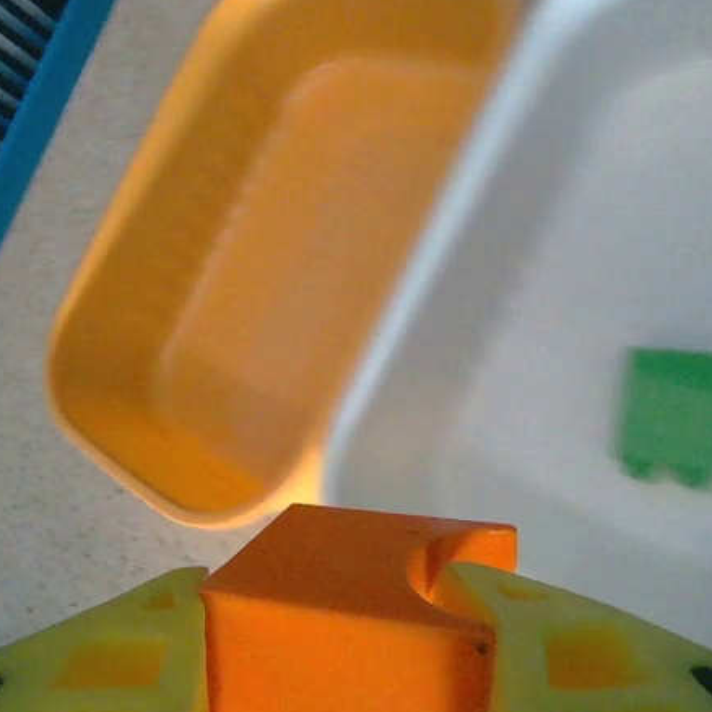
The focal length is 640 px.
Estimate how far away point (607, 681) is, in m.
0.06
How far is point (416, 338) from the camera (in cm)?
22.1
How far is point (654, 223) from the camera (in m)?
0.24
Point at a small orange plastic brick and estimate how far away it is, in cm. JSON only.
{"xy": [334, 652], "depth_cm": 7.0}
